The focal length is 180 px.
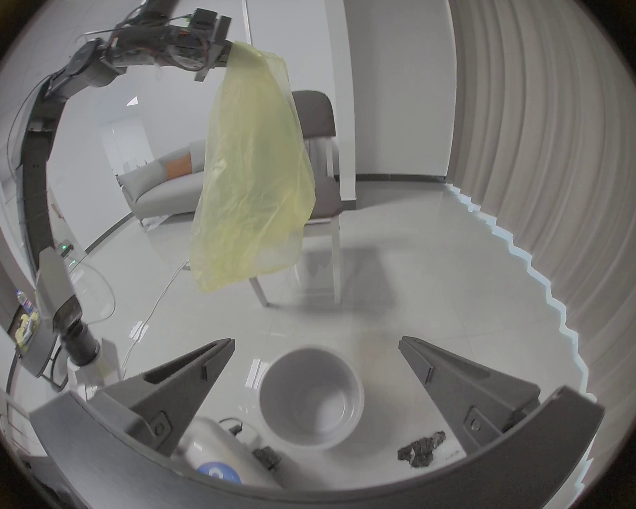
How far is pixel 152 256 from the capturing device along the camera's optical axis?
124.8cm

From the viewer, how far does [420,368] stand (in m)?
0.071

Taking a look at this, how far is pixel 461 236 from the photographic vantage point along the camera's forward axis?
1026mm

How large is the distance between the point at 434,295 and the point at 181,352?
1161mm

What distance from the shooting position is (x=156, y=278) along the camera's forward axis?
1.008 meters

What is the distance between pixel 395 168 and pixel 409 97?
2.563 ft

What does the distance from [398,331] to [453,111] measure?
7.198ft

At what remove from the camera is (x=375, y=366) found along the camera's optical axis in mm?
539

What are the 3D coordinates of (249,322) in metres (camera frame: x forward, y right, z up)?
(0.728, -0.300, -0.298)

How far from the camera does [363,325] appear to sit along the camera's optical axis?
66.9 centimetres

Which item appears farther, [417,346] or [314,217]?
[314,217]

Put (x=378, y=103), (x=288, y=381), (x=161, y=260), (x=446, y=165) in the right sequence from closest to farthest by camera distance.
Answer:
(x=288, y=381) < (x=161, y=260) < (x=378, y=103) < (x=446, y=165)

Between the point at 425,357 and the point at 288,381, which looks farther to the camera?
the point at 288,381

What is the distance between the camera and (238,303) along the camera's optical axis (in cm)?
81.3

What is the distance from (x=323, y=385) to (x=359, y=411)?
0.871 feet

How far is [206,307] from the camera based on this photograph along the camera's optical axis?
0.807 m

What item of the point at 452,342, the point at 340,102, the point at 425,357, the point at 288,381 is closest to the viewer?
the point at 425,357

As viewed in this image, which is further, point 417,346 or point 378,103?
point 378,103

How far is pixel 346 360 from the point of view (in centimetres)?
36.5

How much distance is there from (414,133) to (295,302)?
1.993m

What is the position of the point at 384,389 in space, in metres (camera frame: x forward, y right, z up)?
(0.474, 0.214, -0.434)

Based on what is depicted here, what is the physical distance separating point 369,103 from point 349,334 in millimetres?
1997

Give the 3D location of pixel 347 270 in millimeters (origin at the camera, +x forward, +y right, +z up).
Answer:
(910, 148, -83)
